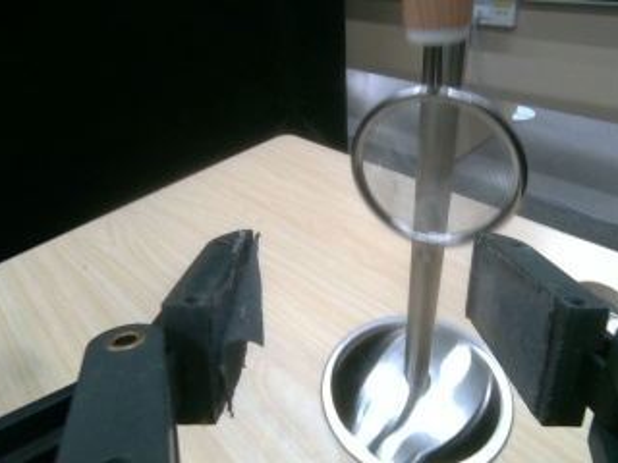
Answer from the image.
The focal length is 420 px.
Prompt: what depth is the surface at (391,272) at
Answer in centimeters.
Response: ~44 cm

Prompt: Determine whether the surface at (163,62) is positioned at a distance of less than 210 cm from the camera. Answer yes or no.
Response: yes

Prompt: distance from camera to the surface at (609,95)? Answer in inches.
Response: ~57 in

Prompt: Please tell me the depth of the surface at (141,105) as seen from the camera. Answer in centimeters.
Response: ~112 cm

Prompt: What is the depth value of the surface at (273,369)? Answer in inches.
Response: ~14 in

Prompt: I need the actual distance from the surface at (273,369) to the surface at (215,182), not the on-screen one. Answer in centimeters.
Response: ~35 cm

